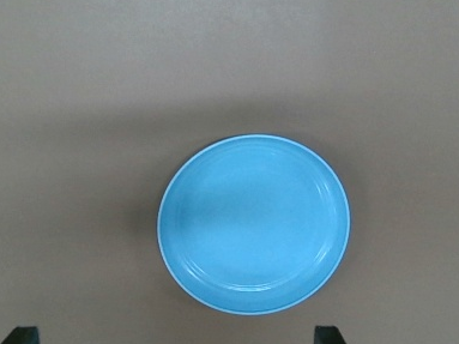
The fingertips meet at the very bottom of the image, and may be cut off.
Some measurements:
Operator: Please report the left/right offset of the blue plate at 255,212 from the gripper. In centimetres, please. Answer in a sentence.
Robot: Lining my fingers up with the blue plate at 255,212 takes a sideways move of 6.1 cm right.
